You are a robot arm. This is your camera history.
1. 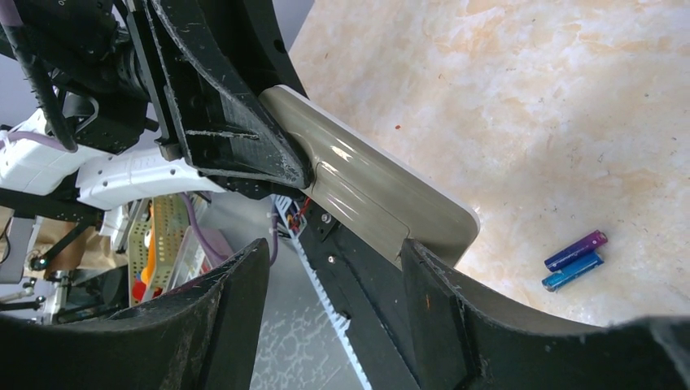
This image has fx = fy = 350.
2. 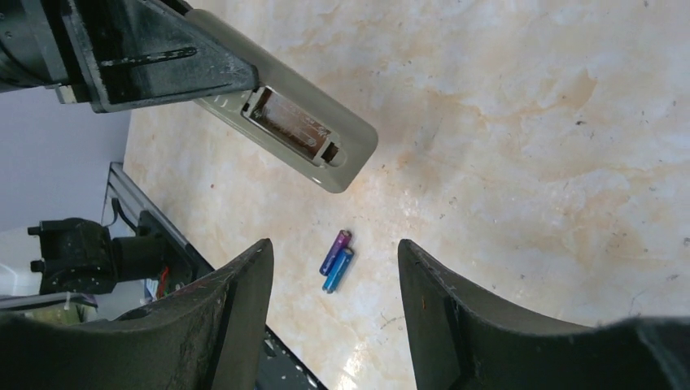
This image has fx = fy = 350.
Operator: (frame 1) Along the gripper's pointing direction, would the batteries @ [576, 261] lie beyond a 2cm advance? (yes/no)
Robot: yes
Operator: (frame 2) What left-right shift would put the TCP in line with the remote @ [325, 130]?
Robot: 0.7cm left.
